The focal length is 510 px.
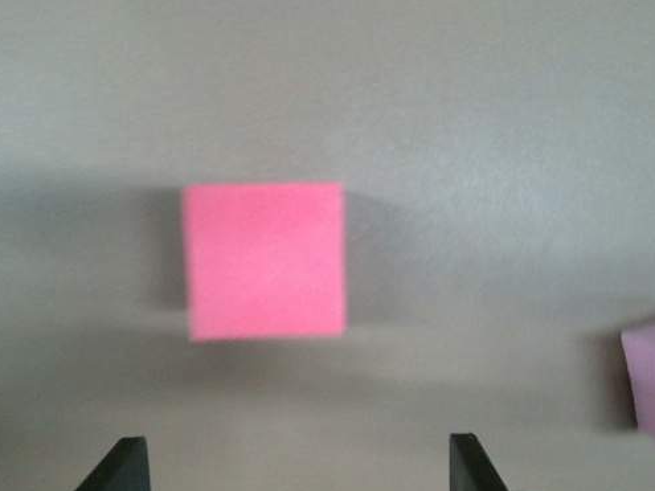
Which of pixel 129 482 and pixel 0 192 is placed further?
pixel 0 192

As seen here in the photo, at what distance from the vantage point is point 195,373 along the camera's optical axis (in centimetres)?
25.8

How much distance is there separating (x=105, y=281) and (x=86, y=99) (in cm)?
8.7

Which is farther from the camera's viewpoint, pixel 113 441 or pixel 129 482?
pixel 113 441

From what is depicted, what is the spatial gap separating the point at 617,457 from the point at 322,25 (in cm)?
28.0

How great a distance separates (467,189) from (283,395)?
5.54 inches

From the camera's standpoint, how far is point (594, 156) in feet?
0.862

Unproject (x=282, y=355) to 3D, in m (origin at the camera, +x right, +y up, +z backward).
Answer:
(-0.023, -0.056, -0.260)

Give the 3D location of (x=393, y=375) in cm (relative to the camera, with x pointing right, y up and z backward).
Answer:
(3.4, -6.8, -26.5)

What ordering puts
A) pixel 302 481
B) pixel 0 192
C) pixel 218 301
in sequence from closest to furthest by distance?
pixel 218 301, pixel 0 192, pixel 302 481

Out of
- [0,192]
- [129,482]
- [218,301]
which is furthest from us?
[0,192]

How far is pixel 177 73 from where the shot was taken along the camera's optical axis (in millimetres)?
245

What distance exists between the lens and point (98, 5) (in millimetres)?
239

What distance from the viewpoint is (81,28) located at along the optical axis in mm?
240

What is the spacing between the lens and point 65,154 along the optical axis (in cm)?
24.4

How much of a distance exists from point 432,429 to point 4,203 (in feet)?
0.792

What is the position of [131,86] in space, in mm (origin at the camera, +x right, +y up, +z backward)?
(-93, 75, -244)

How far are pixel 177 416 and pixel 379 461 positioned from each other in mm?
107

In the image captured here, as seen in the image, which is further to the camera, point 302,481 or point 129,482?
point 302,481

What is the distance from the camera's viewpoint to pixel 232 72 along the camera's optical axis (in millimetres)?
246

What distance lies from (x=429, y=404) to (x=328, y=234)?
0.406ft

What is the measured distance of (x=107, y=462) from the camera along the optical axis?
0.130 metres

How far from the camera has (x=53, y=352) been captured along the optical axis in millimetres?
252
